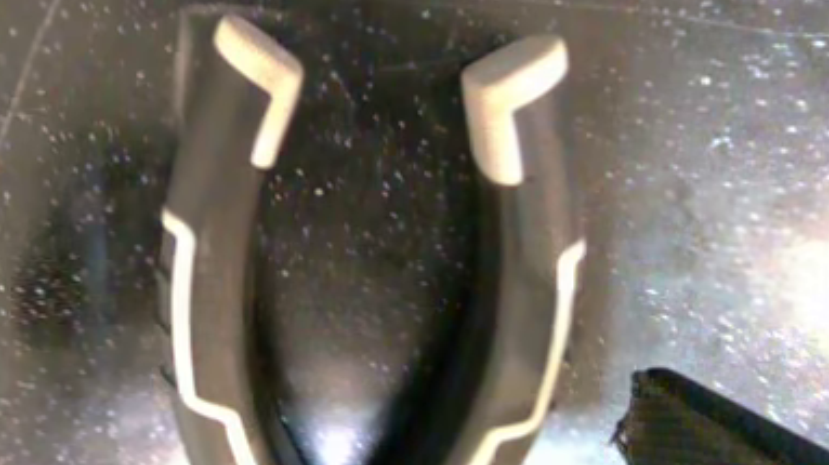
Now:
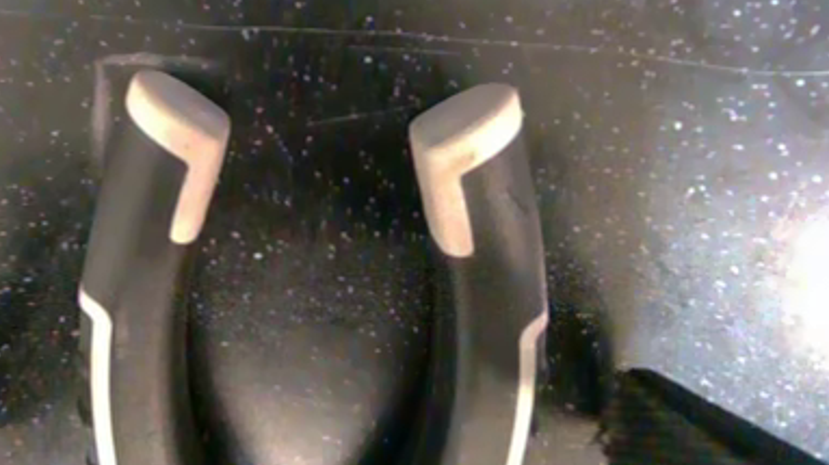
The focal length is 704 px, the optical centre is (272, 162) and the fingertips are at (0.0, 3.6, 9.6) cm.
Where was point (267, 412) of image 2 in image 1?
[320, 338]
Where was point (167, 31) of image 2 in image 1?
out of view
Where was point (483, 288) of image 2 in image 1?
[528, 213]
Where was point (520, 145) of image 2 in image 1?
[564, 90]
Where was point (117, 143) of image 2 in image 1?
[206, 77]
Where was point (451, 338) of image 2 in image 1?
[495, 265]
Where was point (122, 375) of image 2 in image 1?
[202, 287]
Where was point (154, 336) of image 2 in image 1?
[232, 253]
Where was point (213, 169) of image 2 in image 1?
[291, 102]
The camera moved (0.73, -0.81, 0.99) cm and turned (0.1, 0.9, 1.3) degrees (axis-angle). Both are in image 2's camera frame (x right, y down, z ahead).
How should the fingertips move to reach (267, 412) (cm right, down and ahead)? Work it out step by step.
Same point in image 1: (320, 338)
Lens distortion: small
Corrected for the turn = (320, 338) rotated by (-0.1, -0.9, -1.3) degrees = (313, 338)
Shift in y = 338 - 412 = -74 px
Pixels from centre = 338 - 162 = 176 px
Depth = (focal length · move down - pixels from centre · move ahead) / shift = (704 · (-0.81) - 176 · 0.99) / (-74) = (-570.24 - 174.24) / (-74) = -744.48 / (-74) = 10.1 cm
Right of the camera = (x - centre x) · depth / focal length = (267 - 272) · 10.1 / 704 = -0.1 cm
Down from the camera = (y - centre y) · depth / focal length = (412 - 162) · 10.1 / 704 = 3.6 cm
From the fingertips = (right, down, depth) - fingertips = (-0.1, 3.6, 10.1) - (0.0, 3.6, 9.6) = (-0.1, 0.0, 0.5) cm
Would the fingertips close on that exact spot? yes
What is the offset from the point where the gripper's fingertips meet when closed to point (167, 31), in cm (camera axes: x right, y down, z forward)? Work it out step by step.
Same point in image 1: out of view, so can't triangulate
Depth by eye ≈ 8.7 cm
Right of the camera = (x - centre x) · depth / focal length = (167 - 272) · 8.7 / 704 = -1.3 cm
Down from the camera = (y - centre y) · depth / focal length = (31 - 162) · 8.7 / 704 = -1.6 cm
From the fingertips = (right, down, depth) - fingertips = (-1.3, -1.6, 8.7) - (0.0, 3.6, 9.6) = (-1.3, -5.2, -0.9) cm
Would the fingertips close on that exact spot? no
